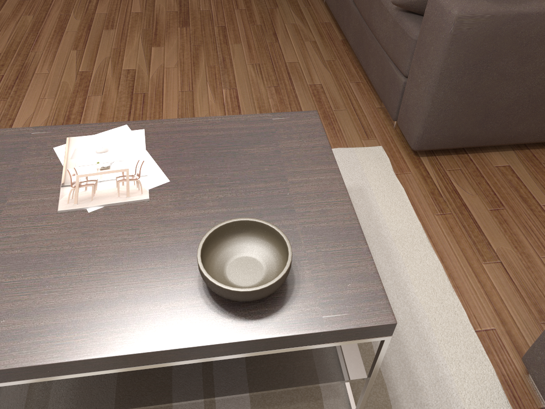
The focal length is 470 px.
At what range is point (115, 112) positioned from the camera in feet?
8.50

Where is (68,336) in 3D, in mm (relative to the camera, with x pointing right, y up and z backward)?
(-436, -282, -1011)

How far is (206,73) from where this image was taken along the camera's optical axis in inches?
115

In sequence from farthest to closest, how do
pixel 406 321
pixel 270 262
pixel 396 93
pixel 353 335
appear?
pixel 396 93
pixel 406 321
pixel 270 262
pixel 353 335

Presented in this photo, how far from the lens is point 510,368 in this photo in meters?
1.59

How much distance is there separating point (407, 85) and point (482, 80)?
1.16 ft

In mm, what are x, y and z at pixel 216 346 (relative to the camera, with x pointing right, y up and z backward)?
(-119, -304, -1013)

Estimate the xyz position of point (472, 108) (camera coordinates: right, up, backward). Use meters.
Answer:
(0.92, 0.44, -2.17)

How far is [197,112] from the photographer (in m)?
2.61

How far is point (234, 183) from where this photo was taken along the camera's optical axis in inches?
54.0

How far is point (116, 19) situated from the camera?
3430 mm

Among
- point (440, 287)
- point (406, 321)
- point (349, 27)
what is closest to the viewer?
point (406, 321)

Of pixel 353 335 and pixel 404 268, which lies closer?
pixel 353 335

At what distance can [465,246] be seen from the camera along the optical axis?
1.97m

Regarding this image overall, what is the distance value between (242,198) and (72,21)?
2.78m

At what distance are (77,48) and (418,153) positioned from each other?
7.45 ft

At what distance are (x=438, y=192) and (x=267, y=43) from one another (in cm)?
167

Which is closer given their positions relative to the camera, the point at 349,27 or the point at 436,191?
the point at 436,191

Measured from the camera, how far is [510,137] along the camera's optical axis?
233 centimetres

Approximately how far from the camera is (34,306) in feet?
3.48

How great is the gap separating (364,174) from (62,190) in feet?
4.60

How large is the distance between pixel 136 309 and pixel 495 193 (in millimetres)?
1794

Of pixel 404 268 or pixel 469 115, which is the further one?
pixel 469 115
